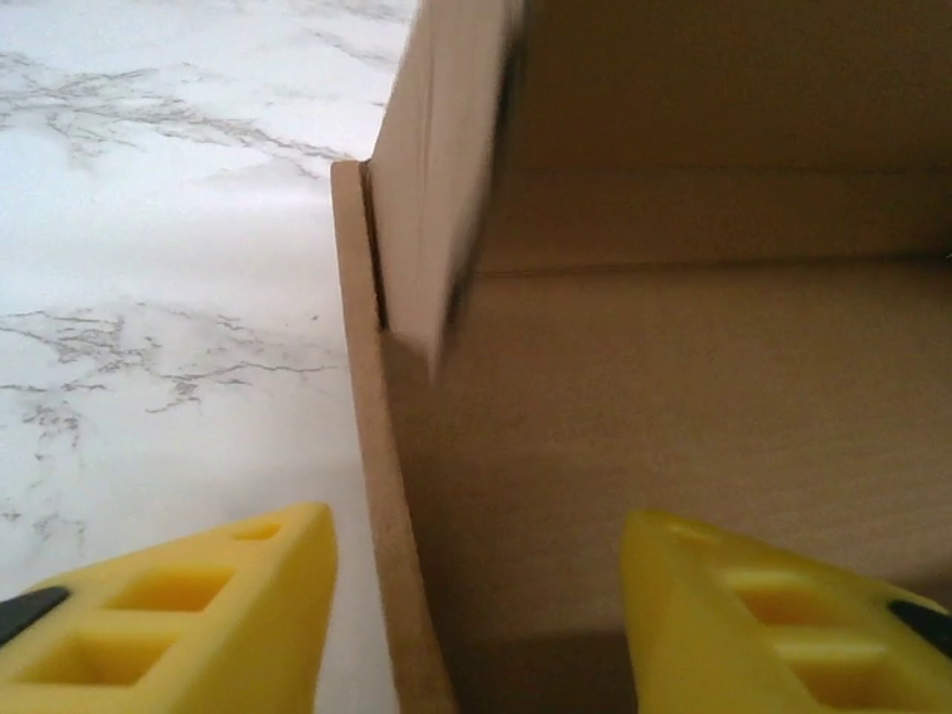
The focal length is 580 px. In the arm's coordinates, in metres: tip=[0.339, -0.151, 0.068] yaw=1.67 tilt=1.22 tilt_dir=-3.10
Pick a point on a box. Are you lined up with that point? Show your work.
Box: at (711, 348)
Where the gripper would land if it went straight down: (441, 631)
Offset right in the image ≈ 0.083 m
Offset up in the image ≈ 0.087 m
Image right, in the arm's axes = (cos(yaw), sin(yaw)) = (cos(1.67), sin(1.67)) = (-0.099, 0.995)
Image up, in the arm's axes = (-sin(yaw), cos(yaw)) = (-0.995, -0.099)
Move = offset right * image right + offset up * image up = 0.083 * (-0.099, 0.995) + 0.087 * (-0.995, -0.099) = (-0.095, 0.074) m
New position = tip + move = (0.339, -0.151) + (-0.095, 0.074) = (0.244, -0.077) m
Length of the move = sqrt((-0.095)^2 + 0.074^2) = 0.120 m
Lined up (within 0.02 m)? 0.120 >= 0.02, so no
